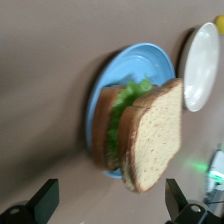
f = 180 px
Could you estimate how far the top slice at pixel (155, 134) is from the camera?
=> Approximately 206 millimeters.
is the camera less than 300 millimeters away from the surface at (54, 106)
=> Yes.
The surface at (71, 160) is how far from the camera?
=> Approximately 228 millimeters.
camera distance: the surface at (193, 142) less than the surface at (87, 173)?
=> No.
